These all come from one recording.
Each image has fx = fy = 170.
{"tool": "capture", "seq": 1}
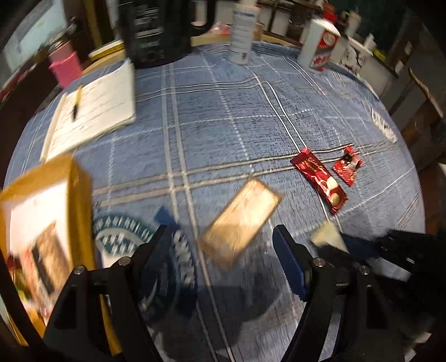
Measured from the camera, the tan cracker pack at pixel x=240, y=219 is 14.7 cm away.
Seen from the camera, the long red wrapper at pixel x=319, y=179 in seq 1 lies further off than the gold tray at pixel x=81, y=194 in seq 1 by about 4.7 cm.
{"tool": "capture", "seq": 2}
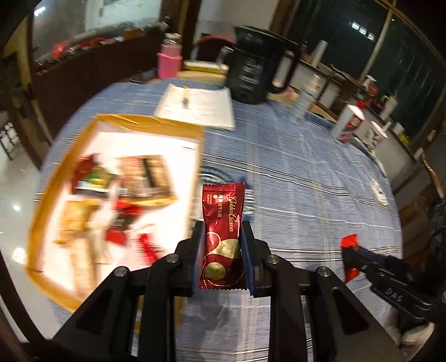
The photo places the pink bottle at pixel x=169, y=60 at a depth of 47.9 cm.
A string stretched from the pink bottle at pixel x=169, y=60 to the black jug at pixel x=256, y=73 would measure 32.8 cm.
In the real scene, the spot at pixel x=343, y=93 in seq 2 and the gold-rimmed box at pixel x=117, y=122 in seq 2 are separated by 156.9 cm, point to point.
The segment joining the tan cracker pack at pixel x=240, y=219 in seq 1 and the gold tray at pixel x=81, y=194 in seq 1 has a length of 15.8 cm.
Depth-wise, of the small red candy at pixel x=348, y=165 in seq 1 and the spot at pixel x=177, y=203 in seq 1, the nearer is the spot at pixel x=177, y=203 in seq 1.
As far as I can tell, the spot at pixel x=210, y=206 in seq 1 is 16.0 cm from the camera.
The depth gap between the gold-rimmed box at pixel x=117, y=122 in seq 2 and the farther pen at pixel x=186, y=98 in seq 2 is 13.3 cm.
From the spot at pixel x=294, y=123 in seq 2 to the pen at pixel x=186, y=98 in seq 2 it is 32.8 cm.
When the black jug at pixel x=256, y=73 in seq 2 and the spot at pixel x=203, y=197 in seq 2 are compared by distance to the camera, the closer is the spot at pixel x=203, y=197 in seq 2.
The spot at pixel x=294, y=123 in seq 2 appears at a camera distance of 46.9 cm.
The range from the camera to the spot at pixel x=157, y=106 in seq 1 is 21.1 cm.
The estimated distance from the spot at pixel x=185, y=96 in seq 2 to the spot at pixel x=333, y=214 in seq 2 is 46.2 cm.
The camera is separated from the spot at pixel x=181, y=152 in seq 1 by 18.2 cm.
